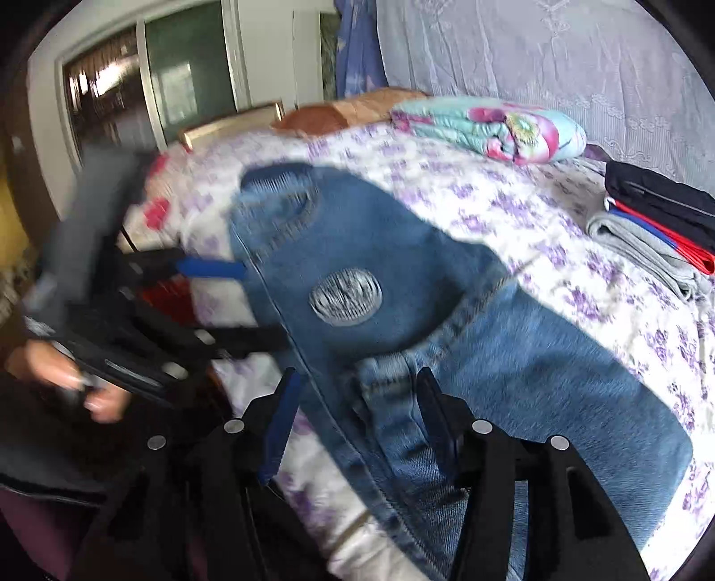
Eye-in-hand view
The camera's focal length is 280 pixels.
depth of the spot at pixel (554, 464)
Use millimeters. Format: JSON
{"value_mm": 53}
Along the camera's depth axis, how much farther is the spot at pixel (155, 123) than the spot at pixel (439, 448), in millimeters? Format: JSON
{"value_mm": 966}
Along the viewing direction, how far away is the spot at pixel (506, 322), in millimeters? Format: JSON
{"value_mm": 154}
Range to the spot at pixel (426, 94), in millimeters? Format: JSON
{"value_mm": 791}
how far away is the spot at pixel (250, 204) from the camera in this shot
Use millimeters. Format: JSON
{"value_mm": 240}
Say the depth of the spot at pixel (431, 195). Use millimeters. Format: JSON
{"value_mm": 322}
